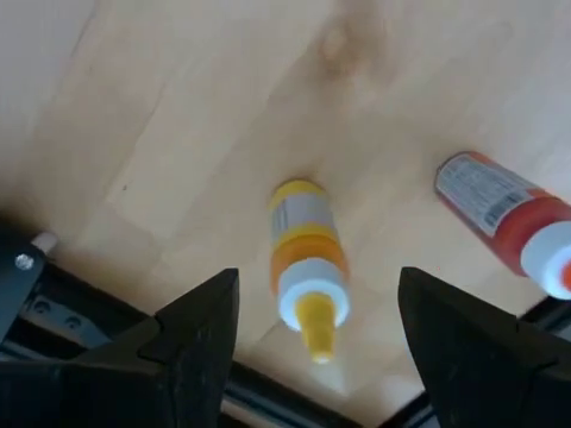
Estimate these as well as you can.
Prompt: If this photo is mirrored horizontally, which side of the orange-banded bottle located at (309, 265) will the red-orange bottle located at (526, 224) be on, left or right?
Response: Left.

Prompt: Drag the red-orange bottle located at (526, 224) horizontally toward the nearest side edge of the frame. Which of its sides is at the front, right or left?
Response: Right.

